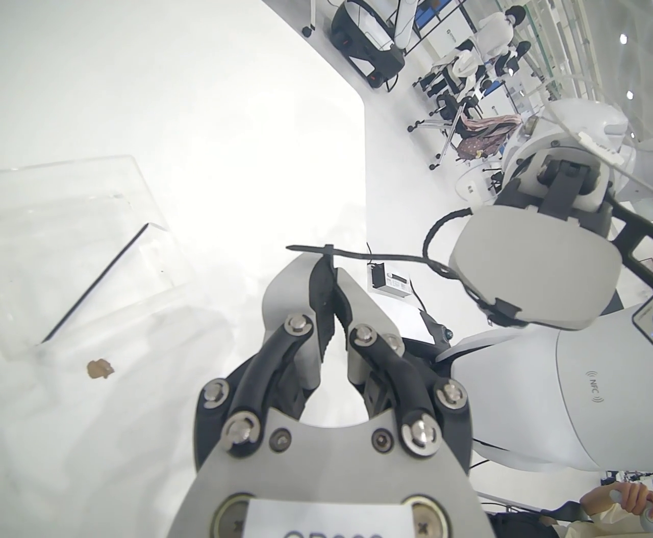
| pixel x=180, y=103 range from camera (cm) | 23.0 |
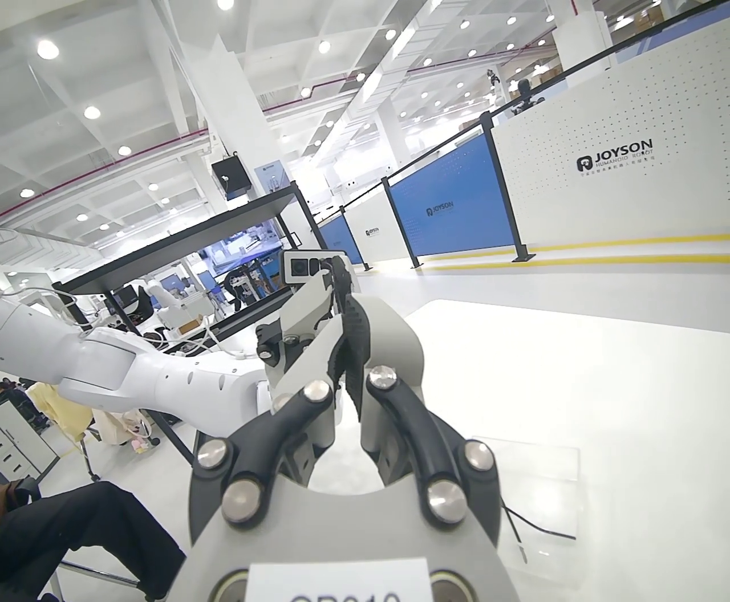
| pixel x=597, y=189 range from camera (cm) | 122.6 |
